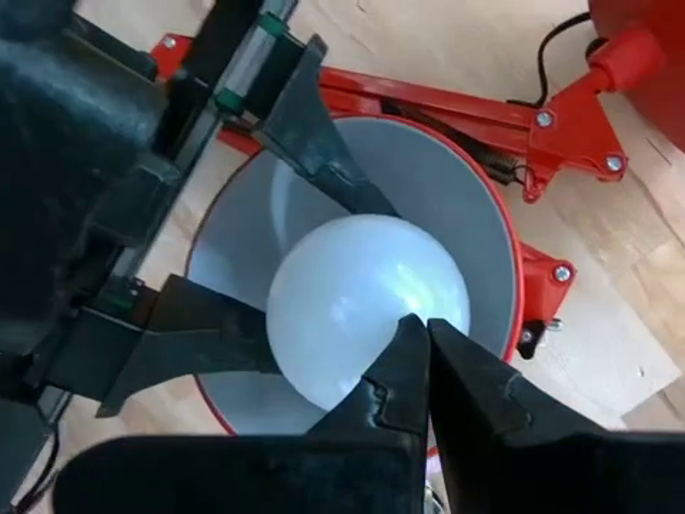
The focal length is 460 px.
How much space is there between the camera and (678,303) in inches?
9.46

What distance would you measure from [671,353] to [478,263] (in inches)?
6.74

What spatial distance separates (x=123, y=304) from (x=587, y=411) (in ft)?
0.802

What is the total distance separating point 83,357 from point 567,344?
9.23 inches

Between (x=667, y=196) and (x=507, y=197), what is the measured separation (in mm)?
87

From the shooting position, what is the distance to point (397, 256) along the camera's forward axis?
128 mm

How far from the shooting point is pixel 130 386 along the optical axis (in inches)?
5.42

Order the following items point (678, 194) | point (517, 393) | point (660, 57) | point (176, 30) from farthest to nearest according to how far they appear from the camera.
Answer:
point (176, 30) > point (678, 194) > point (660, 57) > point (517, 393)

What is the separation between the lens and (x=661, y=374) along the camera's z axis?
0.243 meters

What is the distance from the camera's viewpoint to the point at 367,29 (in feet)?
0.906

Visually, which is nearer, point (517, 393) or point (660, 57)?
point (517, 393)

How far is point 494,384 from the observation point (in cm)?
7.0

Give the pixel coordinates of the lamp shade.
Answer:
(481,227)

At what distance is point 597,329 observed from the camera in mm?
251

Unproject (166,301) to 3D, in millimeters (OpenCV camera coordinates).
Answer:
(-52, 14, 144)

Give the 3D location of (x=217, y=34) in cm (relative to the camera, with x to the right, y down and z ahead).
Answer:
(-3.6, -6.5, 13.9)

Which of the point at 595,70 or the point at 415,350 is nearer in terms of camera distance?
the point at 415,350

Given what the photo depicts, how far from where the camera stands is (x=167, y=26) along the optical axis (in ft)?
1.002
